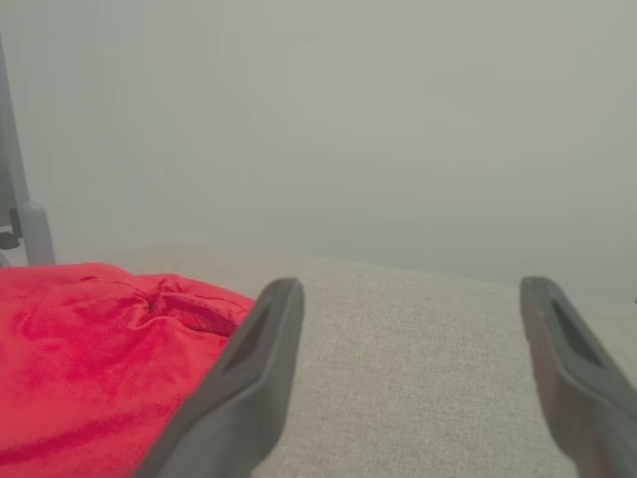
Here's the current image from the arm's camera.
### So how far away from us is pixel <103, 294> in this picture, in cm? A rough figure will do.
~32 cm

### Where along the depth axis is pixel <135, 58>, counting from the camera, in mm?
~765 mm

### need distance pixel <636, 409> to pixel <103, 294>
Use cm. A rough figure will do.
~30 cm

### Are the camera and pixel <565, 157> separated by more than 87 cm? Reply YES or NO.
NO

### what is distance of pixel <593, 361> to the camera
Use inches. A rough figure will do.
~3 in

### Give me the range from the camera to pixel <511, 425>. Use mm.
~275 mm

